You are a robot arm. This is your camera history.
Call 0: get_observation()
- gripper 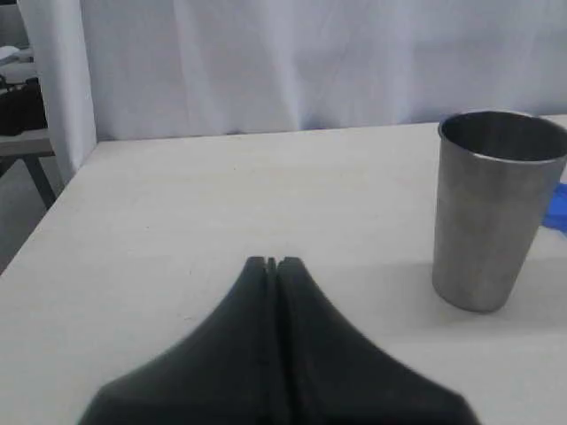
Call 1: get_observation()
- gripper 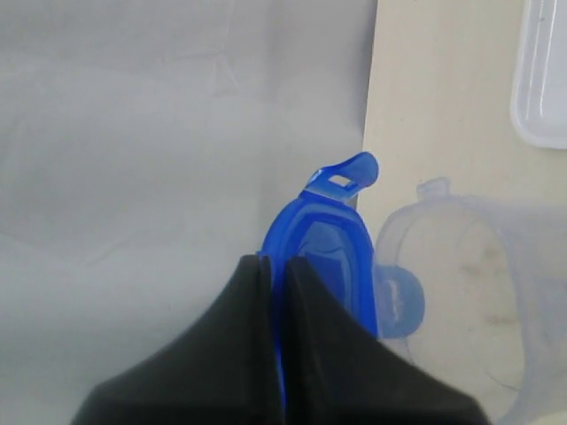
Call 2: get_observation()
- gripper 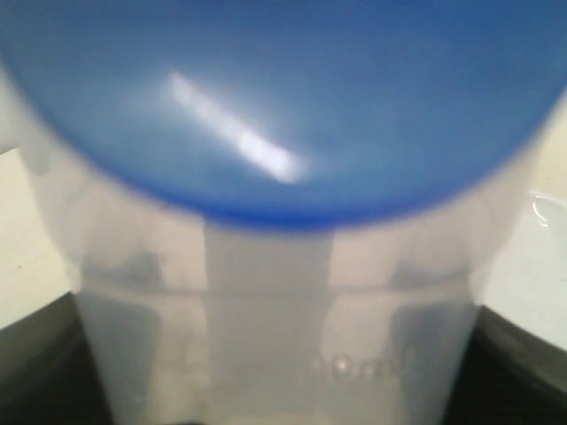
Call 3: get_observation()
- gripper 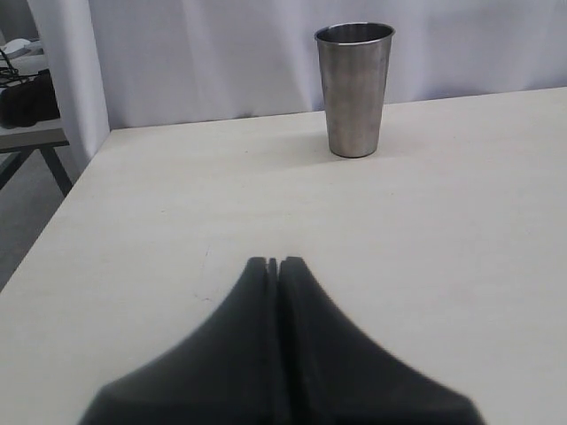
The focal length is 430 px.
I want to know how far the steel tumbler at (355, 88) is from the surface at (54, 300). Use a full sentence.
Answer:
The surface at (54, 300) lies at a distance from the steel tumbler at (355, 88) of about 381mm.
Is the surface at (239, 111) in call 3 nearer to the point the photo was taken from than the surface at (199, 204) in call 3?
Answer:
no
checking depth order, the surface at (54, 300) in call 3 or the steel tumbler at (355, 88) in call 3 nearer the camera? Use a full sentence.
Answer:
Of the surface at (54, 300) in call 3 and the steel tumbler at (355, 88) in call 3, the camera is closer to the surface at (54, 300) in call 3.
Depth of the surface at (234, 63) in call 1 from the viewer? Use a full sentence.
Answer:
The depth of the surface at (234, 63) in call 1 is 472mm.
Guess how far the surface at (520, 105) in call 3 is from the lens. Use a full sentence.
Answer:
The z-distance from the camera to the surface at (520, 105) in call 3 is 630mm.
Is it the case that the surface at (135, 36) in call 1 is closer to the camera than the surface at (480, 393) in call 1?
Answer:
no
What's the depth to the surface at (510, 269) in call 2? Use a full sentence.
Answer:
Along the camera's viewing axis, the surface at (510, 269) in call 2 is 257mm out.
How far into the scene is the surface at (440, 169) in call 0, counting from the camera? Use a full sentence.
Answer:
The distance between the lens and the surface at (440, 169) in call 0 is 323mm.
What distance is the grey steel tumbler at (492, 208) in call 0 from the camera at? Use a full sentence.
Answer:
The range from the camera to the grey steel tumbler at (492, 208) in call 0 is 300mm.
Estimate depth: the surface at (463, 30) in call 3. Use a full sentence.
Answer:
Along the camera's viewing axis, the surface at (463, 30) in call 3 is 630mm out.
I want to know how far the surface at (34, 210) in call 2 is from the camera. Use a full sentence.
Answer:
The depth of the surface at (34, 210) in call 2 is 328mm.
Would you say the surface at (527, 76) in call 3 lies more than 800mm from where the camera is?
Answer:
no
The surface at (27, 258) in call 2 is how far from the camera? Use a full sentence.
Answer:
The distance from the camera to the surface at (27, 258) in call 2 is 272mm.
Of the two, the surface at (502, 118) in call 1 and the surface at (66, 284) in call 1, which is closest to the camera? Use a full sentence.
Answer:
From the camera's viewpoint, the closer of the surface at (502, 118) in call 1 and the surface at (66, 284) in call 1 is the surface at (502, 118) in call 1.
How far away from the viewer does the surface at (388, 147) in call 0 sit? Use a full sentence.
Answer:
The estimated depth of the surface at (388, 147) in call 0 from the camera is 629mm.
